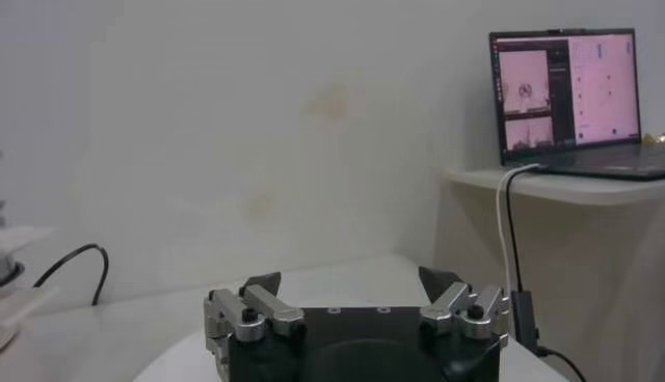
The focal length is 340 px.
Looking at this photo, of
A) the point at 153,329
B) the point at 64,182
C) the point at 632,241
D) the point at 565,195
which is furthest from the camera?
the point at 632,241

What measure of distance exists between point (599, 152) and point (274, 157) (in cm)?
66.9

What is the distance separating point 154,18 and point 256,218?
394 mm

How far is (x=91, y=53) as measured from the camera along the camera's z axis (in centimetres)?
56.9

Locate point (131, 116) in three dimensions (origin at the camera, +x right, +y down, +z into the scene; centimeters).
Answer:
(-35.8, -14.2, 59.7)

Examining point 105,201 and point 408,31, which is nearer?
point 105,201

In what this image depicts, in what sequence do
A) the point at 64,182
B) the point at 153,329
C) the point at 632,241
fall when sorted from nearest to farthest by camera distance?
the point at 153,329 < the point at 64,182 < the point at 632,241

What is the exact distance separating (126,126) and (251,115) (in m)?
0.218

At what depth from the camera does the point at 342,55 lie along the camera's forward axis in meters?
0.676

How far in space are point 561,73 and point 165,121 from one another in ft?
2.666

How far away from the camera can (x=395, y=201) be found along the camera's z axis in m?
0.745

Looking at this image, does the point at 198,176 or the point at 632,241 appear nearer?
the point at 198,176

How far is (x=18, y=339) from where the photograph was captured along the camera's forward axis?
33.8 centimetres

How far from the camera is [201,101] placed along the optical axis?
0.621 metres

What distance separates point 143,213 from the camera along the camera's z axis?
24.48 inches

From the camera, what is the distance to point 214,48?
61.5 centimetres

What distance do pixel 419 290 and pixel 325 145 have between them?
32.7 centimetres

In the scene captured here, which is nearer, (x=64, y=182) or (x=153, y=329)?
(x=153, y=329)

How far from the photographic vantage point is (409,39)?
2.323 ft

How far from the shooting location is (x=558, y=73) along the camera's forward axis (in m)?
0.729

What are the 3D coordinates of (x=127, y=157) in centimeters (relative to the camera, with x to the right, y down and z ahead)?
(-37.0, -7.2, 60.5)

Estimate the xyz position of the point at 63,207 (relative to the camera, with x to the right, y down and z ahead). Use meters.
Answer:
(-0.474, 0.017, 0.591)

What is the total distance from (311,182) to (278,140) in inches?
4.08
